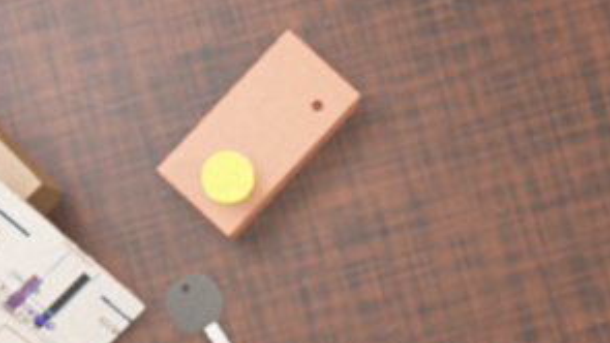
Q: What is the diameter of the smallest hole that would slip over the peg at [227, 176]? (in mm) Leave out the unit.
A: 23
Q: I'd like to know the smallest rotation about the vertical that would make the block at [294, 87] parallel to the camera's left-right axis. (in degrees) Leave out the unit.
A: 47
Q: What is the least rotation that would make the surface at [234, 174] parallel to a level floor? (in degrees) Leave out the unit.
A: 0
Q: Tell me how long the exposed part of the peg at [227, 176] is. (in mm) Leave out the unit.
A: 10
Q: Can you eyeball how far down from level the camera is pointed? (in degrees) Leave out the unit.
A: 83
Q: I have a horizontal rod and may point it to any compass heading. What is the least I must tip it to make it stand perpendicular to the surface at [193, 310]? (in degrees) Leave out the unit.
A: 90
